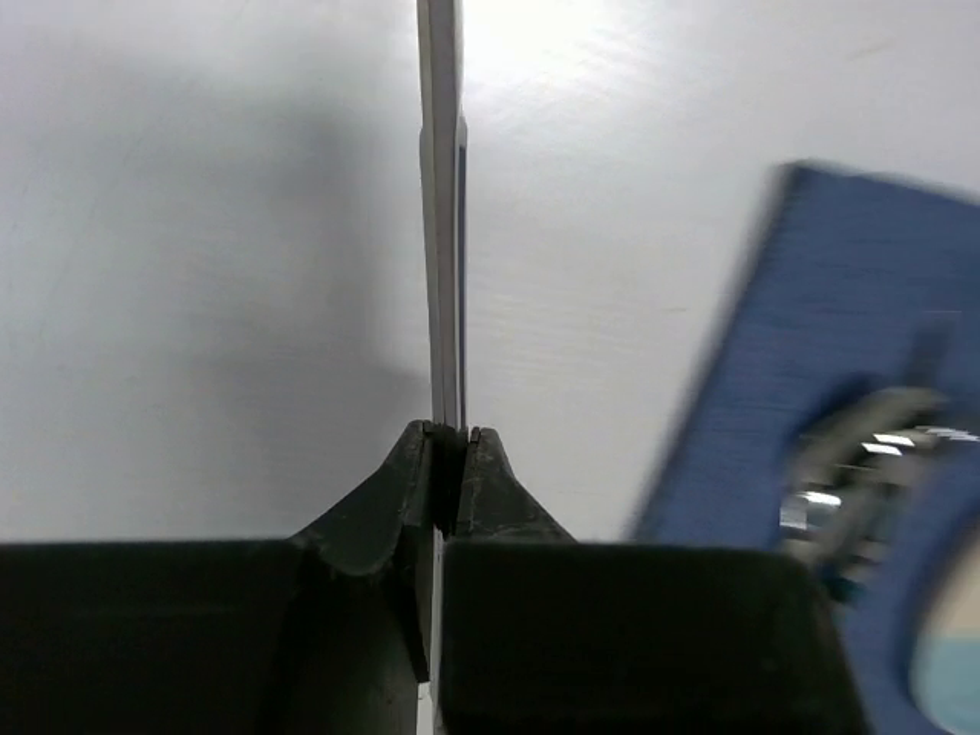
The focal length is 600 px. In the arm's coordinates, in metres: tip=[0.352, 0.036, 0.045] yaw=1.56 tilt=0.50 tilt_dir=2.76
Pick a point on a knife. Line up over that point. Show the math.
Knife: pixel (441, 230)
Going straight down, the gripper lands at: (438, 378)
Offset right in the image ≈ 0.003 m
Offset up in the image ≈ 0.045 m
Image right, in the arm's axes = (cos(yaw), sin(yaw)) = (cos(1.56), sin(1.56)) = (0.011, 1.000)
Image up, in the arm's axes = (-sin(yaw), cos(yaw)) = (-1.000, 0.011)
Move = offset right · image right + offset up · image up = 0.003 · (0.011, 1.000) + 0.045 · (-1.000, 0.011) = (-0.045, 0.003) m
Goal = tip + move = (0.352, 0.036) + (-0.045, 0.003) = (0.307, 0.039) m
Distance to move = √((-0.045)² + 0.003²) = 0.045 m
Lined up before the move (within 0.02 m)? 0.045 ≥ 0.02, so no
